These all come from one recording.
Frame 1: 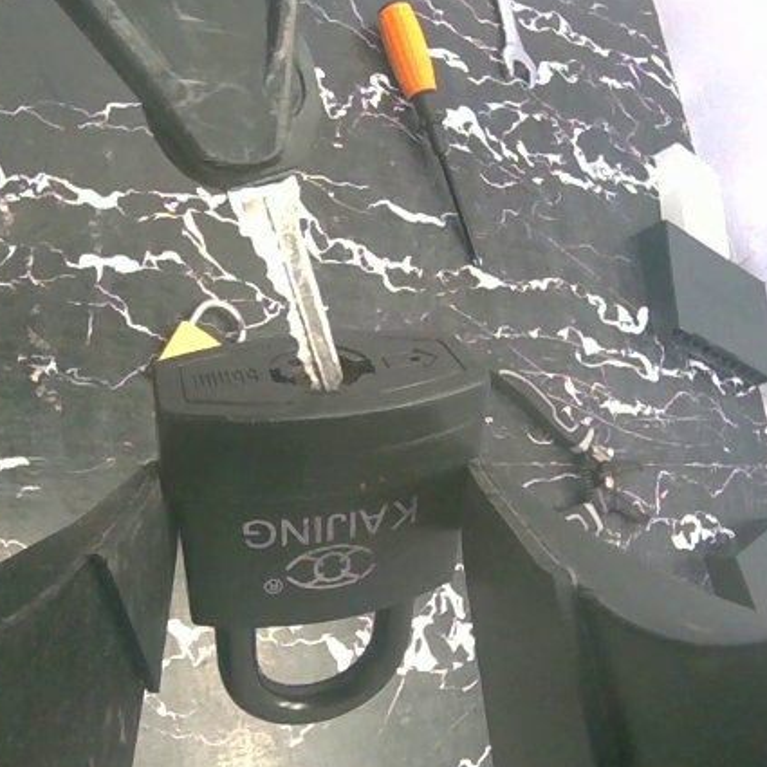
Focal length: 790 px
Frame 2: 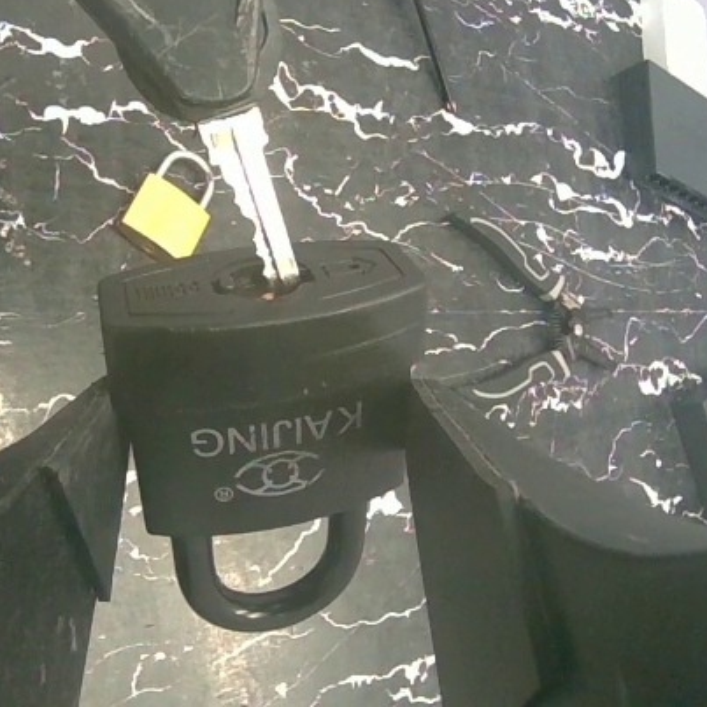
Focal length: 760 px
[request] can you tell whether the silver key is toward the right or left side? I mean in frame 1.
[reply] Left
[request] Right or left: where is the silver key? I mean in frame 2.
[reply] Left
